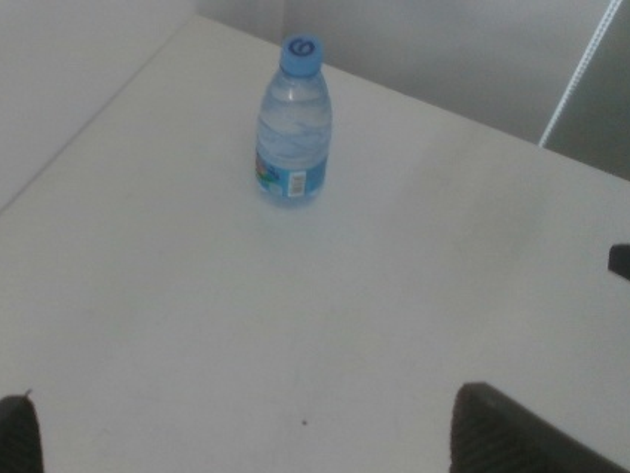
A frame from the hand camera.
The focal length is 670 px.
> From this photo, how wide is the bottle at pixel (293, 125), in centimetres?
roughly 6.1 centimetres
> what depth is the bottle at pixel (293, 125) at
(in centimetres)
Roughly 53.5 centimetres from the viewpoint.
